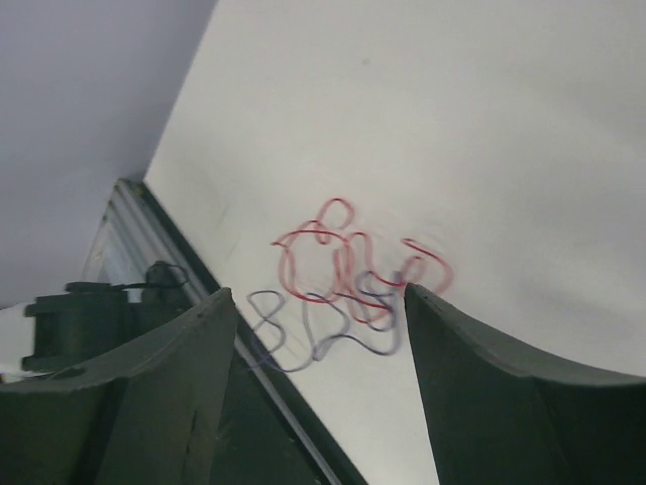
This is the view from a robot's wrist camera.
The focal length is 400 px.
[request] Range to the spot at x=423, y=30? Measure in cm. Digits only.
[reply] 30.8
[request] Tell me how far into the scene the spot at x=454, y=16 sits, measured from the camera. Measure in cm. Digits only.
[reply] 29.2
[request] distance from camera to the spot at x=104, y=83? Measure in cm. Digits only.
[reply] 54.9
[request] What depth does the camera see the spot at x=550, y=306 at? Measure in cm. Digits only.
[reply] 23.2
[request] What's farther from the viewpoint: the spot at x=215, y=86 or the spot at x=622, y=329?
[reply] spot at x=215, y=86
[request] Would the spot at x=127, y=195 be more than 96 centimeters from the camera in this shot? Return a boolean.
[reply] False
